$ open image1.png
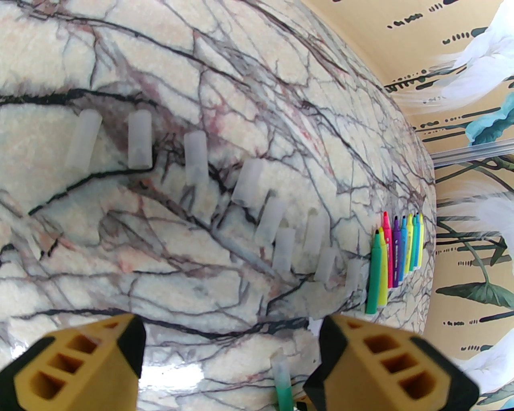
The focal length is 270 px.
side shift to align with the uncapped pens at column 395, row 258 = Right by 27 centimeters
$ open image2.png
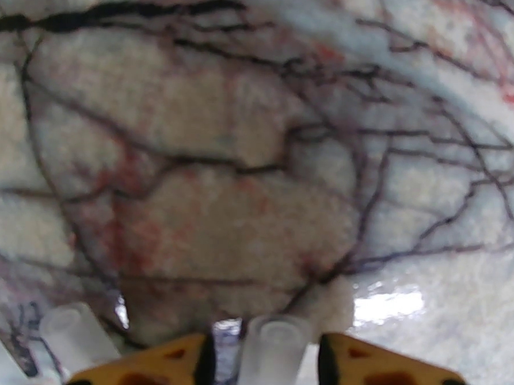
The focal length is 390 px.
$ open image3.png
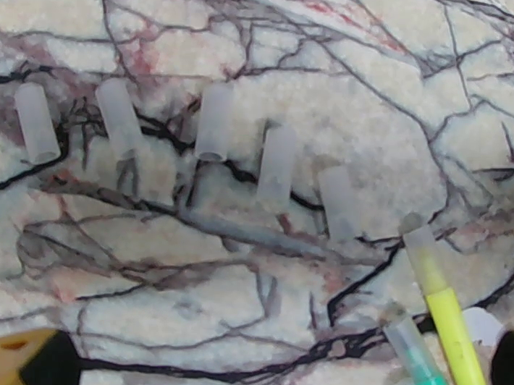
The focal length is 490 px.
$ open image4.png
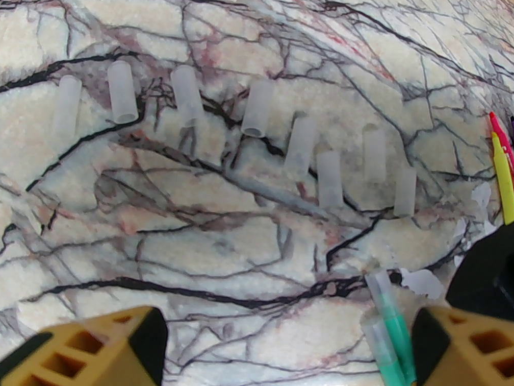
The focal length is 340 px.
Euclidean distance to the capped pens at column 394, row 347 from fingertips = 16 centimeters
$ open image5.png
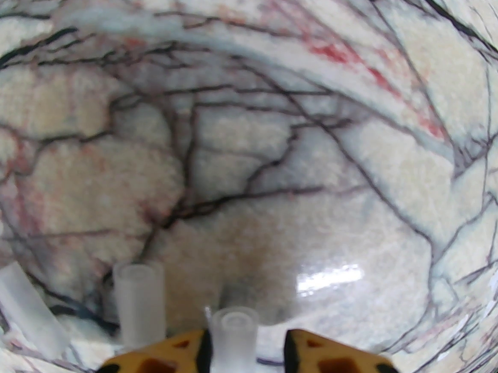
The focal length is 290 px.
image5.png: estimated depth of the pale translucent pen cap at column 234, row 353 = 10 centimeters
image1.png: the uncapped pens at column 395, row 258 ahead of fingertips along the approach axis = 21 centimeters
